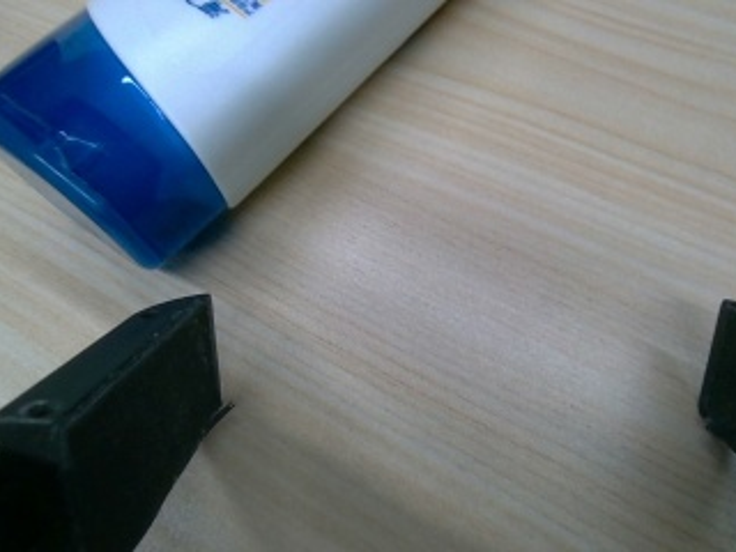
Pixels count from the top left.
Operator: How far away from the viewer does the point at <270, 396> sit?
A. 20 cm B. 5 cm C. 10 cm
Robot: C
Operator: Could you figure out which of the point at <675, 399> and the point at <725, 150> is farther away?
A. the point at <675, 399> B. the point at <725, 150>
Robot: B
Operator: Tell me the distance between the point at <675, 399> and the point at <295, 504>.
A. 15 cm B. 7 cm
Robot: B
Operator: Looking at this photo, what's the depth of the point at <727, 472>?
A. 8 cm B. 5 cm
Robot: A
